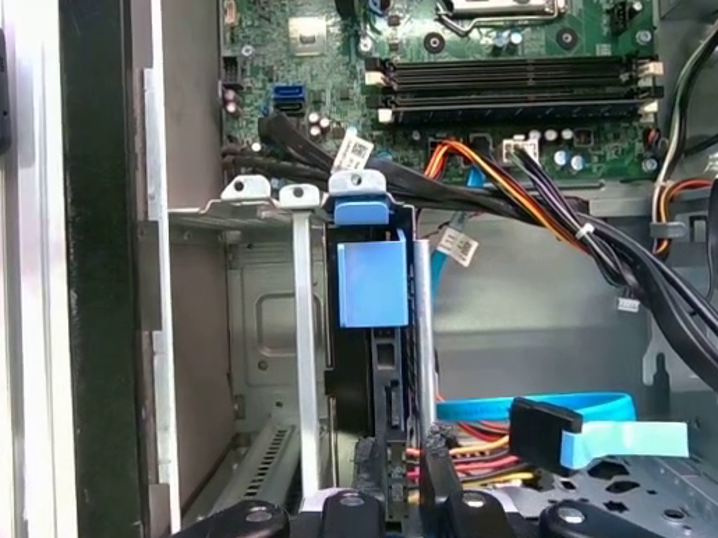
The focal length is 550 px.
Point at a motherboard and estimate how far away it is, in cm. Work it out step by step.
Position in the image: (407, 28)
Endpoints: (222, 43), (654, 43)
Size in pixels = 654 - 222 = 432 px
Actual size ≈ 24.4 cm
Distance = focal length · actual size / size in pixels = 550 · 24.4 / 432 = 31.1 cm
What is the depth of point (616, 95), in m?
0.301
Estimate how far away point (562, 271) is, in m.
0.328
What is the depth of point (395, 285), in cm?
17.0
